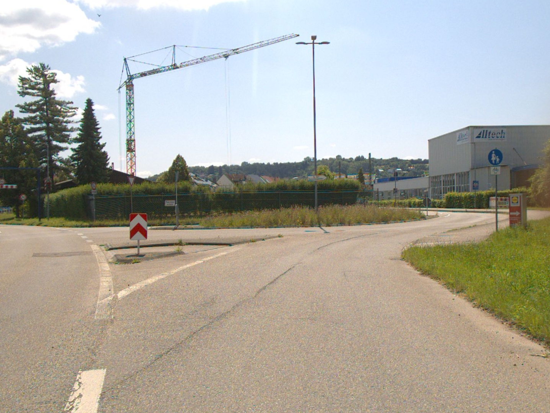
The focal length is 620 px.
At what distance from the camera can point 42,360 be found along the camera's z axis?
6259 mm

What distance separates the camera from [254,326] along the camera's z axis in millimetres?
7966

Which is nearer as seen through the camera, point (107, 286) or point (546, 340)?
point (546, 340)

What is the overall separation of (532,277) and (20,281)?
10.3 metres

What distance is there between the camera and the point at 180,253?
19.8 metres

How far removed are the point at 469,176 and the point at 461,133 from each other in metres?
5.86

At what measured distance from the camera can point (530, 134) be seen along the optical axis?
7254cm

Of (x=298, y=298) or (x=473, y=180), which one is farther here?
(x=473, y=180)

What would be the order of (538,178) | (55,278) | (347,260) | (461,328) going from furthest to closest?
(538,178), (347,260), (55,278), (461,328)

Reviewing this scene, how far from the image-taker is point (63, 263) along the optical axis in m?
18.3

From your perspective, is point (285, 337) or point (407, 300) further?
point (407, 300)

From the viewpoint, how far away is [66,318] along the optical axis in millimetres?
8651

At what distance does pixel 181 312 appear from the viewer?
9.07 metres

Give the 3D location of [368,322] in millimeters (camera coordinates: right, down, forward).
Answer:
(1254, 1484, 8228)

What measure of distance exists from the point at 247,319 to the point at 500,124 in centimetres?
7021

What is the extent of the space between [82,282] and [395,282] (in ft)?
20.8

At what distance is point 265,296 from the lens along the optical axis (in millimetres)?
10711

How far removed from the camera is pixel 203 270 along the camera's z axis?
15.1 m

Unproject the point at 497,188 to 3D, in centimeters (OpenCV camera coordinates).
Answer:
(2453, -194, 6702)

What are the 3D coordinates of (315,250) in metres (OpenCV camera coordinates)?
(1.36, 1.42, 20.71)

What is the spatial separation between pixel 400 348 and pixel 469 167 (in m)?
69.5

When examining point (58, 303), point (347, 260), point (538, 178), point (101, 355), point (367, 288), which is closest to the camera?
point (101, 355)

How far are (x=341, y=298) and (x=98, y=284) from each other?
510 centimetres
